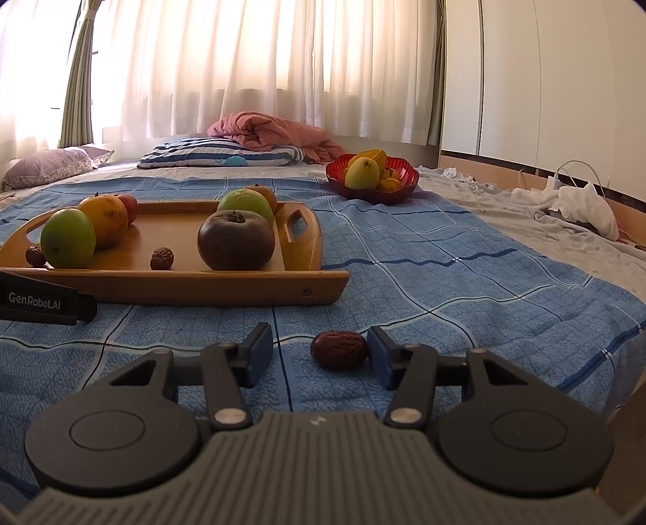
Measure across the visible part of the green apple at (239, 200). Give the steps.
Real span ≈ 5.0 cm
Endpoints: (223, 197), (271, 208)
Apparent span = sqrt((271 - 223)^2 + (208 - 197)^2) = 49 px
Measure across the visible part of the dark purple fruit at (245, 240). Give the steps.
Real span ≈ 6.3 cm
Endpoints: (197, 240), (275, 240)
Apparent span = 275 - 197 = 78 px
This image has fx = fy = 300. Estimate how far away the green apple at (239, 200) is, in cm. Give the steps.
Depth = focal length * real span / apparent span = 300 * 5.0 / 49 = 30.6 cm
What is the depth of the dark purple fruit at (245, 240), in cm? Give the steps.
Depth = focal length * real span / apparent span = 300 * 6.3 / 78 = 24.2 cm
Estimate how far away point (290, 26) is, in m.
1.387
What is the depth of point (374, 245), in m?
0.346
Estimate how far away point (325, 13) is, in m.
1.381
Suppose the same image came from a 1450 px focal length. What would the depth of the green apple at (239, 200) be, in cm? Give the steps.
Depth = focal length * real span / apparent span = 1450 * 5.0 / 49 = 148.0 cm
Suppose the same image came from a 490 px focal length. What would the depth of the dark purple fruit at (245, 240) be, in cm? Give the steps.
Depth = focal length * real span / apparent span = 490 * 6.3 / 78 = 39.6 cm
